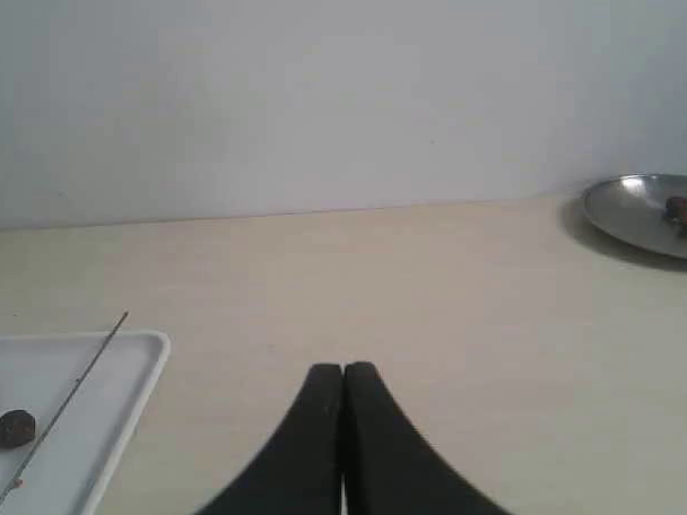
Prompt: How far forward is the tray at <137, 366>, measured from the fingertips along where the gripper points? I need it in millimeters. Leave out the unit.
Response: 278

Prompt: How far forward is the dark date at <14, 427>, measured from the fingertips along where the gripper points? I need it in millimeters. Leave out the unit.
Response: 202

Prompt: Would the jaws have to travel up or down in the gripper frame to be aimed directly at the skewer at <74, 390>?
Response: down

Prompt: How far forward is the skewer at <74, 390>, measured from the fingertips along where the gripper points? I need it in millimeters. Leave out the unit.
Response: 255

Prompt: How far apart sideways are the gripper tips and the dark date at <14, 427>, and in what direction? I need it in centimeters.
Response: 21 to the left

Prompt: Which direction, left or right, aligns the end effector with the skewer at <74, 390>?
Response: left

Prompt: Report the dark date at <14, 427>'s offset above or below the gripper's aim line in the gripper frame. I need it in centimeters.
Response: 16 down

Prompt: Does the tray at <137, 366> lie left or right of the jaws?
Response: left

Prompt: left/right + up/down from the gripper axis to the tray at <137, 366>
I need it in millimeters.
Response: 154 to the left, 165 down

